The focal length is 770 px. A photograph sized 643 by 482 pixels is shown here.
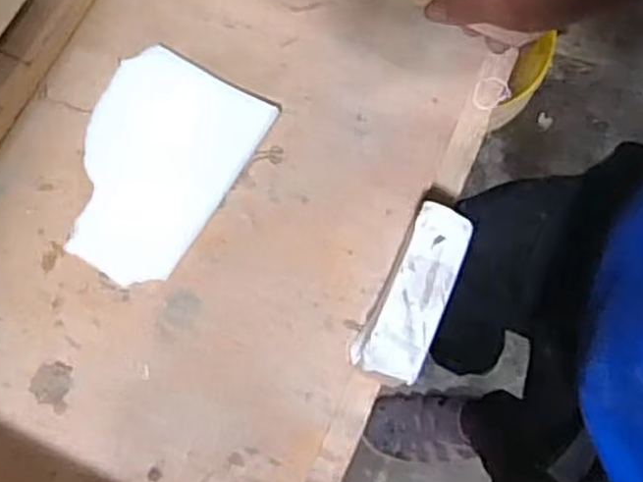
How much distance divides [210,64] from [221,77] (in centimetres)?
1.6

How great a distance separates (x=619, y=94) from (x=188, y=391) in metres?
1.355

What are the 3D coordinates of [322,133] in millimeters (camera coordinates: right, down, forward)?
(0, -84, 594)

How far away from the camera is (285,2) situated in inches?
24.60

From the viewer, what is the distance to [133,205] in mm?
555

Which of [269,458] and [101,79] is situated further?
[101,79]

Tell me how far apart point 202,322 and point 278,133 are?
0.156 m

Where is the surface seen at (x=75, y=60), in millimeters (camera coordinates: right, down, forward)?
(-194, -142, 588)

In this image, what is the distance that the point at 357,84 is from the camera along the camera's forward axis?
60.7 centimetres

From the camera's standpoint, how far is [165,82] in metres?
0.580

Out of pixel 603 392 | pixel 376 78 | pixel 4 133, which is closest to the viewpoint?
pixel 603 392

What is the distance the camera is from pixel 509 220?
74.6 centimetres

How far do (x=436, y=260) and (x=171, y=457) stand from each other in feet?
0.724

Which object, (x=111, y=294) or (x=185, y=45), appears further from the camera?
(x=185, y=45)

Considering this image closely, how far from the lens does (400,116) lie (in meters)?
0.605

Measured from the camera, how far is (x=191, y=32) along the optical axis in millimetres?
608

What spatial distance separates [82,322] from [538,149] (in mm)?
1214

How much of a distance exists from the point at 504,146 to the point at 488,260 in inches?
32.16

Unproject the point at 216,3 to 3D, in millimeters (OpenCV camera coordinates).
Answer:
(-87, -196, 618)

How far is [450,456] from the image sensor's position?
1345mm

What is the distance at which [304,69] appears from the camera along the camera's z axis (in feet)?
1.991

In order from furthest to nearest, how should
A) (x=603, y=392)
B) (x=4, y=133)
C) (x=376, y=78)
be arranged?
1. (x=376, y=78)
2. (x=4, y=133)
3. (x=603, y=392)
